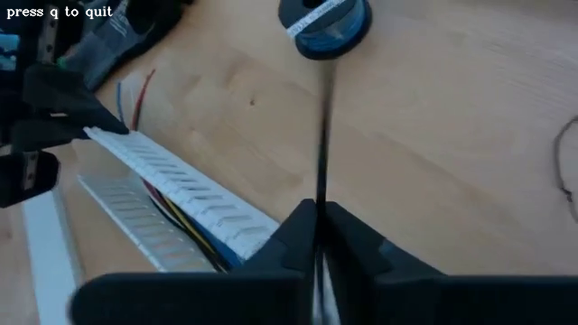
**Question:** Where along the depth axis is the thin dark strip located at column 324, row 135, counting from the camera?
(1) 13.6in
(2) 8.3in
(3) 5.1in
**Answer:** (2) 8.3in

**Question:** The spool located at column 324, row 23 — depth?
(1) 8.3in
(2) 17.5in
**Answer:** (1) 8.3in

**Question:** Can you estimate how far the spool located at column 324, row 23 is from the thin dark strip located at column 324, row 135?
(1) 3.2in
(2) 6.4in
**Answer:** (1) 3.2in

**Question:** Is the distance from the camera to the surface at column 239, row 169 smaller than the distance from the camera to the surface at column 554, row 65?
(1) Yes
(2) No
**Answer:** (2) No

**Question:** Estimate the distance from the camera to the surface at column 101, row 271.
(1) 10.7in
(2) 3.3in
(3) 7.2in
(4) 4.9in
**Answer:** (1) 10.7in

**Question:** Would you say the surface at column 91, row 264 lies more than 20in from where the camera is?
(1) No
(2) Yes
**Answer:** (1) No

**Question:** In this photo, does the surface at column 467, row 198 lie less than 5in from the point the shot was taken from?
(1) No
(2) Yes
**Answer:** (1) No

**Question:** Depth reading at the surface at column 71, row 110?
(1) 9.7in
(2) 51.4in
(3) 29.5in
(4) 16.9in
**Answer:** (1) 9.7in

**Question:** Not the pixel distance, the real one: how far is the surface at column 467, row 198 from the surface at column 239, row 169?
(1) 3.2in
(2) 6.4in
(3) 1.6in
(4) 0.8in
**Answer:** (2) 6.4in

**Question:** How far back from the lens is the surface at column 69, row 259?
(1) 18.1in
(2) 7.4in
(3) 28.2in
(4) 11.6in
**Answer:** (4) 11.6in

